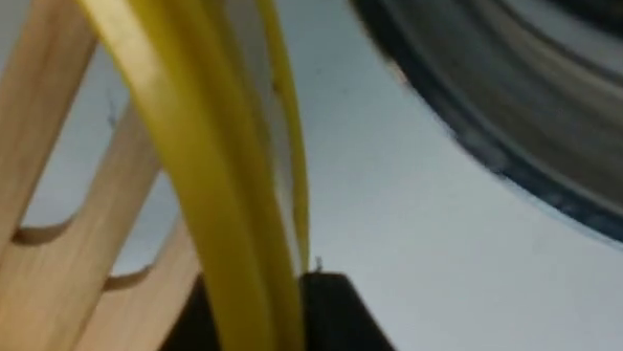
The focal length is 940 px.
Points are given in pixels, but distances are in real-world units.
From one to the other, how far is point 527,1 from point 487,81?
1.99 inches

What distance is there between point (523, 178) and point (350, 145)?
3.24 inches

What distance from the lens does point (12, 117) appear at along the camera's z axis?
0.134 meters

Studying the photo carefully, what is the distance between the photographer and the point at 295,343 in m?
0.089

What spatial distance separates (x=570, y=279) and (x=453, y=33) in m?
0.107

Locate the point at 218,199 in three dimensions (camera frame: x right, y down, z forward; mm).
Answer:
(-8, 2, 79)

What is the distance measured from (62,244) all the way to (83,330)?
0.015 meters

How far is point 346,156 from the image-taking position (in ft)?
0.947

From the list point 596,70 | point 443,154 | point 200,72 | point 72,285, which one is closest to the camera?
point 200,72

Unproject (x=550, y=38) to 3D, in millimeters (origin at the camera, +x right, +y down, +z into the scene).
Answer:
(66, -38, 265)

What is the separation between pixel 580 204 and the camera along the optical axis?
216mm

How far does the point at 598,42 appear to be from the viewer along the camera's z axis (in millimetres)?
270

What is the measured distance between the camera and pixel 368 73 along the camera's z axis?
28.3 cm

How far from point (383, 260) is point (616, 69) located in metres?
0.088

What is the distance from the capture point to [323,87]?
284mm

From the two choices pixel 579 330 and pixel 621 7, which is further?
pixel 579 330

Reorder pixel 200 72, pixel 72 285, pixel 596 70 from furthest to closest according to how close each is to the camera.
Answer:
pixel 596 70, pixel 72 285, pixel 200 72

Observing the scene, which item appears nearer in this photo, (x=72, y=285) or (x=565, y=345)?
(x=72, y=285)

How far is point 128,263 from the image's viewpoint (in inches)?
5.66

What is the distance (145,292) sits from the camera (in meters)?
0.144

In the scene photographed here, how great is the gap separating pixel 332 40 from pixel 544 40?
0.060 m

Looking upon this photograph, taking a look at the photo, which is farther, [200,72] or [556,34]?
[556,34]

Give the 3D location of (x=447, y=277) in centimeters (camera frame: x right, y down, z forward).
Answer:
(4.2, 3.1, 29.9)
